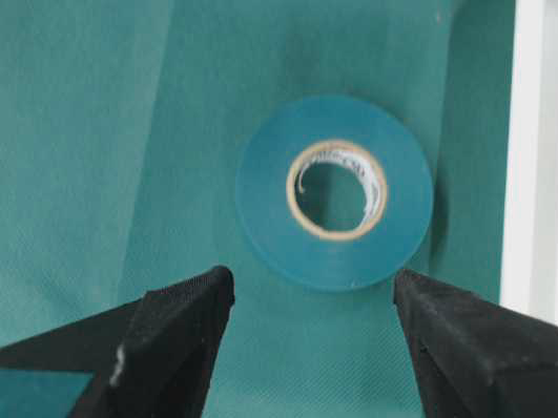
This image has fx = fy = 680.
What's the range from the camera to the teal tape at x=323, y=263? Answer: 9.4 inches
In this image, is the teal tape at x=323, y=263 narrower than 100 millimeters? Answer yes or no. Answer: yes
